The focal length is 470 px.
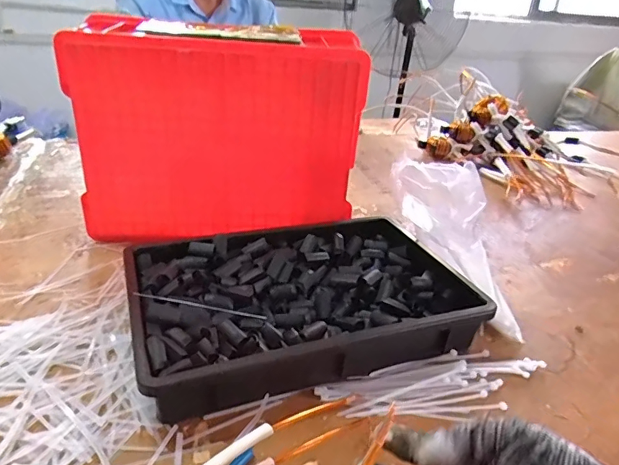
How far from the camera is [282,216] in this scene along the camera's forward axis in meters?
0.698

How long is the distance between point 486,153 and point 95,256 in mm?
849

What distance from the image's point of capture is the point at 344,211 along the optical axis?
2.308 feet

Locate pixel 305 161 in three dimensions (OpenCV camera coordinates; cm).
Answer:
(-0.5, -10.0, 66.3)

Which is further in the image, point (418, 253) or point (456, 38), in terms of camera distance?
point (456, 38)

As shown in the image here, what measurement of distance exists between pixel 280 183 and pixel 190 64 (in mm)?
195

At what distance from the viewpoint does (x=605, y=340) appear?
1.866ft

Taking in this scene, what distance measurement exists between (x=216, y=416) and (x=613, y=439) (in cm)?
36.6

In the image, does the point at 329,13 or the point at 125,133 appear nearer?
the point at 125,133

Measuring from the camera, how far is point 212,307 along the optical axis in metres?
0.492

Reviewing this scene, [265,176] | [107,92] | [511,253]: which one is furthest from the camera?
[511,253]

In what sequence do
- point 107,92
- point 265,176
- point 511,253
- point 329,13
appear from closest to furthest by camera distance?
point 107,92, point 265,176, point 511,253, point 329,13

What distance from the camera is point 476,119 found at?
1.141 meters

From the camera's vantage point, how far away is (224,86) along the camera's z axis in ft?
1.994

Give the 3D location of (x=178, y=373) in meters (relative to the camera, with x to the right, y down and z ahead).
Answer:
(-0.110, 0.118, 0.396)

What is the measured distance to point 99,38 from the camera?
1.867ft

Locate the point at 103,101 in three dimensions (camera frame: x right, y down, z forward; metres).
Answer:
(-0.260, -0.166, 0.597)

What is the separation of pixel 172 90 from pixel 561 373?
56.6 cm

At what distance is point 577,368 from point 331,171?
0.385m

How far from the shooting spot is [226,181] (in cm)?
66.9

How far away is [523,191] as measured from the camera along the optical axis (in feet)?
3.168

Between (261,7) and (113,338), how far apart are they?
1.072 m
